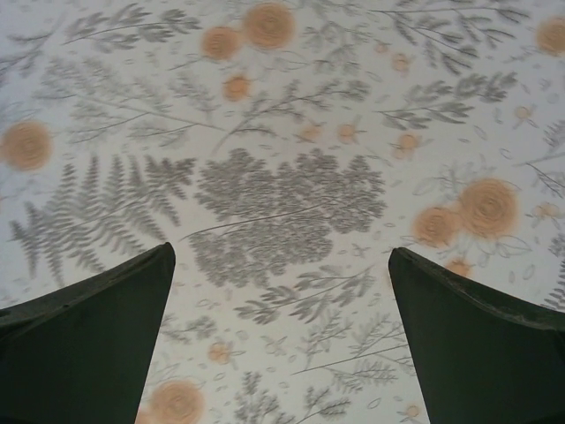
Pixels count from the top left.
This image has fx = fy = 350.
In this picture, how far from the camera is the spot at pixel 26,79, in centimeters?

27.7 centimeters

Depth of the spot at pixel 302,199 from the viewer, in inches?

10.5 inches

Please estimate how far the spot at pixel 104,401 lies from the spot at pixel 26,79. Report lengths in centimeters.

28.9 centimeters

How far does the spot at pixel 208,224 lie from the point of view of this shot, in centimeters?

26.7 centimeters

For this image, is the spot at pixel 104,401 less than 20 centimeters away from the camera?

yep

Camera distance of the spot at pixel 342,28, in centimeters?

26.8 centimeters

